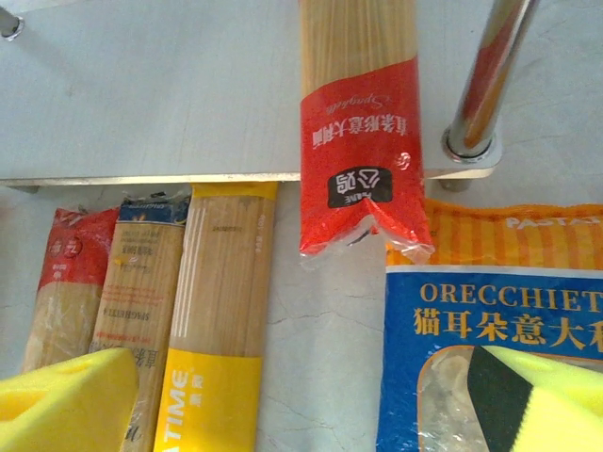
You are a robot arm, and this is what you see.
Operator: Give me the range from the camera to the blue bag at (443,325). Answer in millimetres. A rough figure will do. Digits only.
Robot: 226
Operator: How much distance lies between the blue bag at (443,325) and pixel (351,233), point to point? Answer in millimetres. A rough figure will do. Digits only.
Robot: 80
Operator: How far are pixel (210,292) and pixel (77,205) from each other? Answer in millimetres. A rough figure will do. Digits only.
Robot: 208
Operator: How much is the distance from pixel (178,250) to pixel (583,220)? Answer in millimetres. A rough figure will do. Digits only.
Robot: 300
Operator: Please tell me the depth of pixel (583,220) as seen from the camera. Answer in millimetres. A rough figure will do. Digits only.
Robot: 221
